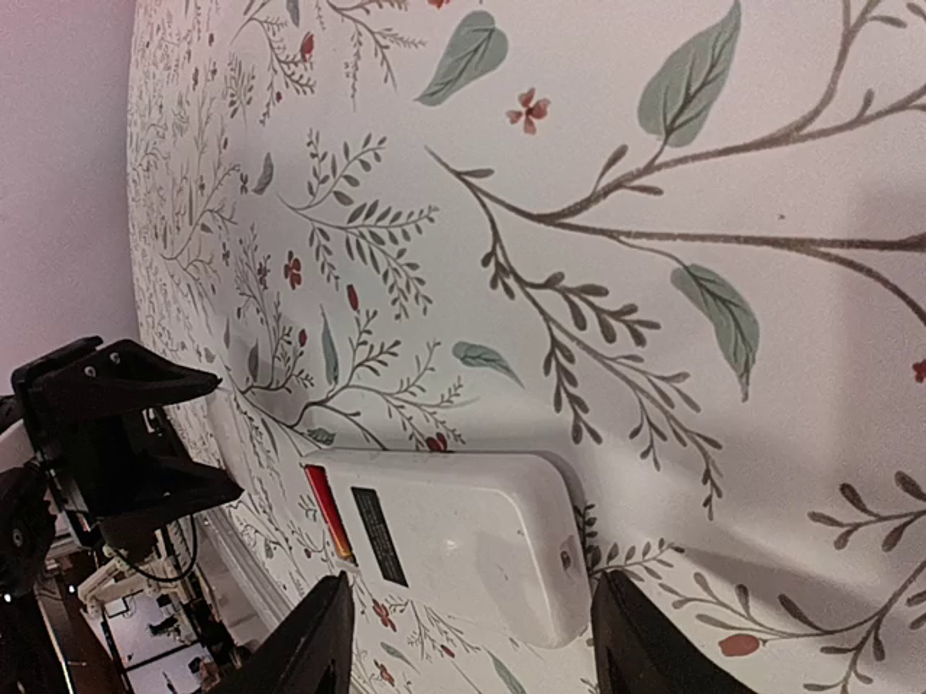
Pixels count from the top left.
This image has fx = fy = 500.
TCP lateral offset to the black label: 3.3 centimetres to the left
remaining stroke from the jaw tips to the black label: 5.8 centimetres
